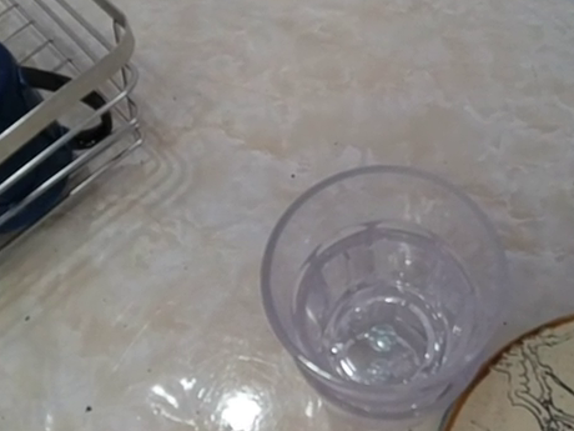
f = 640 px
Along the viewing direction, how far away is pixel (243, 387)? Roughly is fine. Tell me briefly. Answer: From where the picture was taken, pixel (243, 387) is about 0.33m away.
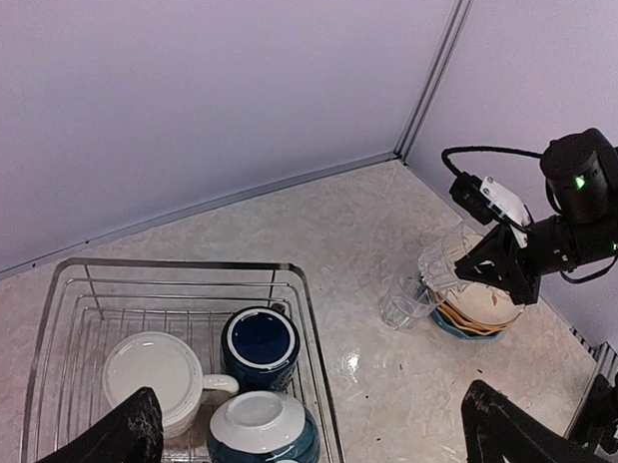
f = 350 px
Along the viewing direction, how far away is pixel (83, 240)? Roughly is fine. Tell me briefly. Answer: From where the picture was taken, pixel (83, 240) is about 0.52m away.
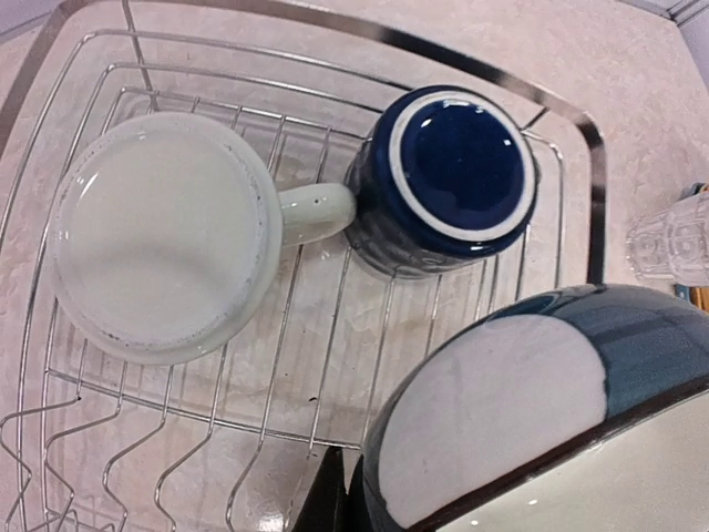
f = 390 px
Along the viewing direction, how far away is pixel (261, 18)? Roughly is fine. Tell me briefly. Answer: From where the picture was taken, pixel (261, 18) is about 0.26m away.
